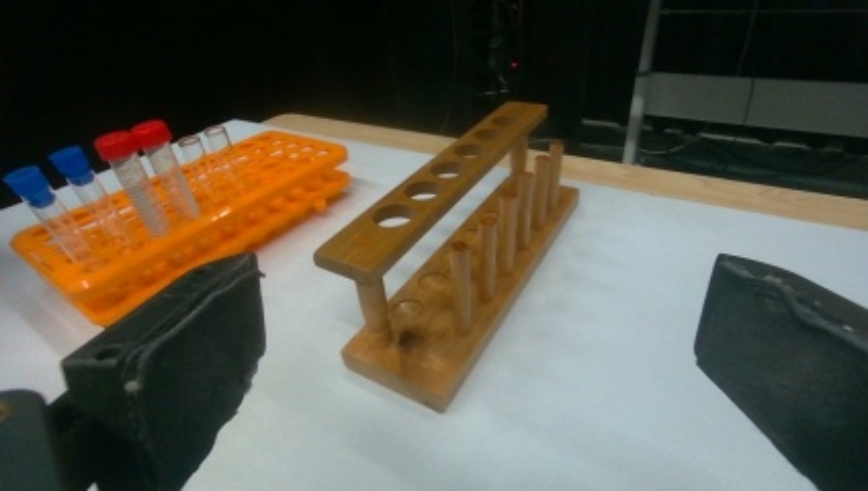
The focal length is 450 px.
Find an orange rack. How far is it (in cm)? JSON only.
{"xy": [285, 181], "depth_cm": 37.4}
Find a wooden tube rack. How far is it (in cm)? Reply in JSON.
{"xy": [416, 344], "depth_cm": 25.2}
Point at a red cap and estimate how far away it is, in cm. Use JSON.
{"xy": [115, 144], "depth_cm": 26.9}
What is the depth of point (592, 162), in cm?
50.3
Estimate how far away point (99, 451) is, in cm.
5.7
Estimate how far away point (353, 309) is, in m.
0.30
